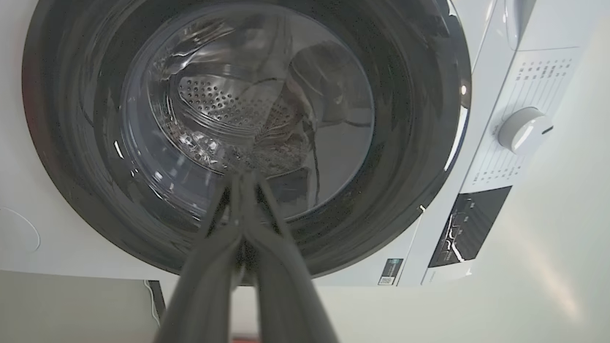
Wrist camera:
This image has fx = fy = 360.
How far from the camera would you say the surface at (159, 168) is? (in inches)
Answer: approx. 20.0in
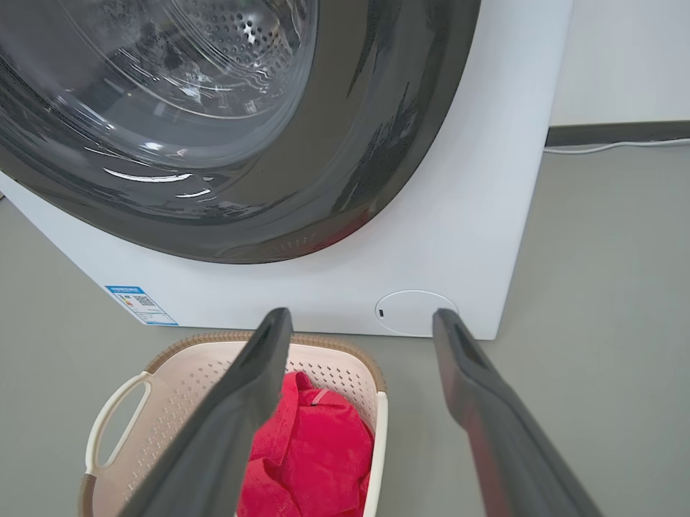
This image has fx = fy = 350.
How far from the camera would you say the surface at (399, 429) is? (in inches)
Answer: approx. 18.4in
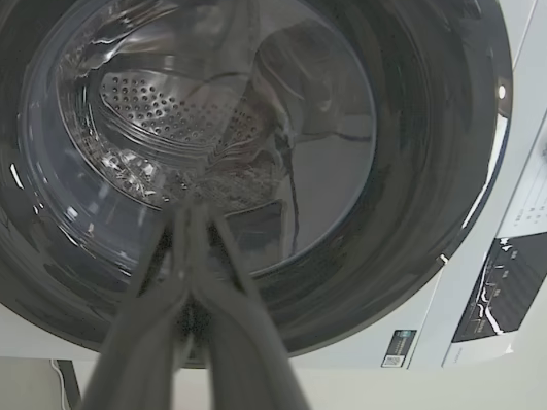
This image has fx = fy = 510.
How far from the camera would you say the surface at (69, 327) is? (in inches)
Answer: approx. 21.3in
